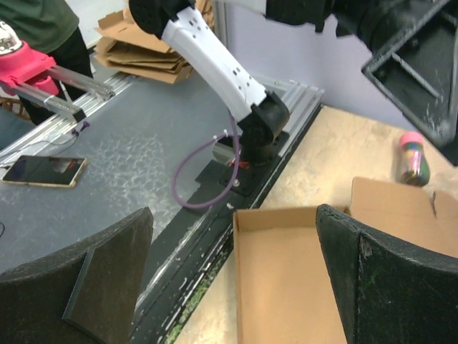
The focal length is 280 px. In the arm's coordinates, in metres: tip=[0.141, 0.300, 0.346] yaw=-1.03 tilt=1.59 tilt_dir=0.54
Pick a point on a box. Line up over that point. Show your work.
Box: at (287, 306)
Where the gripper would land: (243, 332)
Offset right in the image ≈ 0.068 m
Offset up in the image ≈ 0.039 m
Image right, in the arm's axes = (cos(yaw), sin(yaw)) = (cos(-1.03), sin(-1.03)) = (0.515, -0.857)
Image up, in the arm's axes = (-sin(yaw), cos(yaw)) = (0.857, 0.515)
Move = offset right · image right + offset up · image up = 0.068 · (0.515, -0.857) + 0.039 · (0.857, 0.515) = (0.068, -0.038) m
New position = tip + move = (0.141, 0.300) + (0.068, -0.038) = (0.209, 0.262) m
Length of the move = √(0.068² + (-0.038)²) = 0.078 m
Lined up already (within 0.02 m)? 0.078 ≥ 0.02, so no
